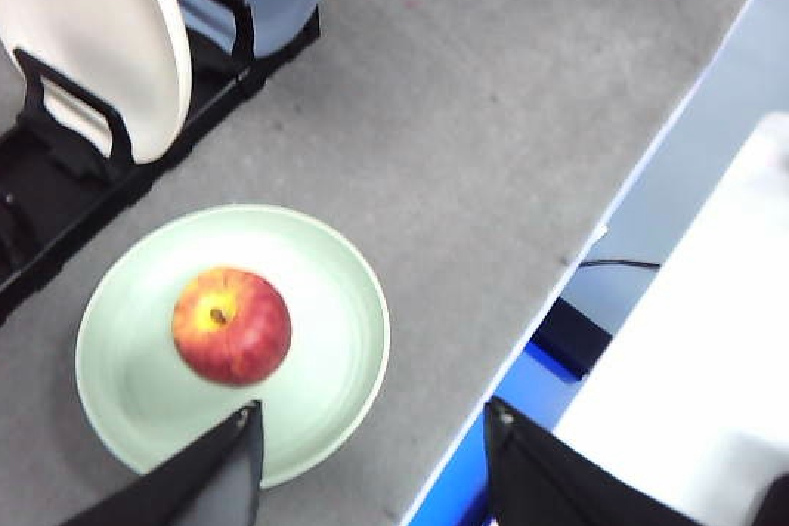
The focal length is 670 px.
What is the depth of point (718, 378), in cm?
44.8
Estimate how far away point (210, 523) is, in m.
0.098
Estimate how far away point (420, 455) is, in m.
0.425
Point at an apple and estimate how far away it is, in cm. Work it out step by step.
Pixel: (231, 315)
Opposite edges: (173, 312), (289, 341)
Size in the image = √((289 - 173)² + (341 - 312)²) = 120 px
Real size ≈ 7.1 cm
Distance = focal length × real size / size in the image = 670 × 7.1 / 120 = 39.6 cm
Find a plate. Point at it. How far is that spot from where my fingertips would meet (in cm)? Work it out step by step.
Where the fingertips would meet: at (380, 446), depth ≈ 12.3 cm
Plate: at (148, 407), depth ≈ 43.5 cm
Forward = object depth - fingertip depth = 43.5 - 12.3 = 31.2 cm
Right of the fingertips ≈ -14.7 cm
Down from the fingertips ≈ 4.9 cm
Total distance = √(forward² + right² + down²) = √(31.2² + (-14.7)² + 4.9²) = 34.8 cm
